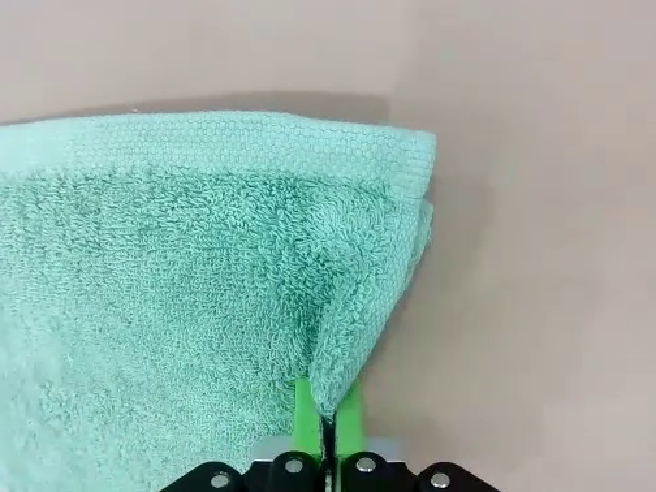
**How far is the spot at pixel (284, 310) from me, looking through this camera, in cm? No need to be exact. Leave out the unit.**
13

**how far is the spot at pixel (611, 104) from the towel at (139, 288) in real life
In cm, please. No need to be exact. Leave out the unit.**
15

**What's the z-distance of the towel at (139, 288) from the camera, in cm? No need to be exact. Leave out the unit.**
14

**Find the distance between the spot at pixel (354, 396) and the camera. In cm, please. No need to be exact. Leave out the unit.**
13

